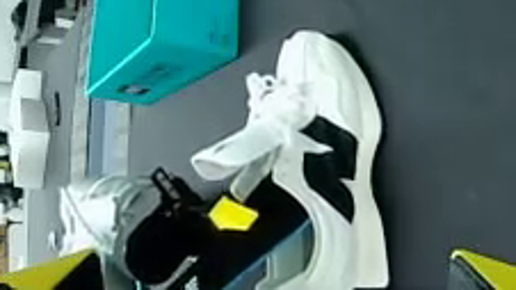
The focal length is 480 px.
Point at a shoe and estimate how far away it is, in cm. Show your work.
Pixel: (316, 126)
Edges: (257, 75), (361, 286)
Span in pixels = sqrt((361 - 257)^2 + (286 - 75)^2) = 235 px
Physical span ≈ 23.9 cm
Depth = focal length * physical span / span in pixels = 480 * 23.9 / 235 = 48.8 cm
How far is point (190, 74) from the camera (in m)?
0.78
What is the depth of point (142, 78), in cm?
79.9
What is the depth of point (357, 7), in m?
0.52
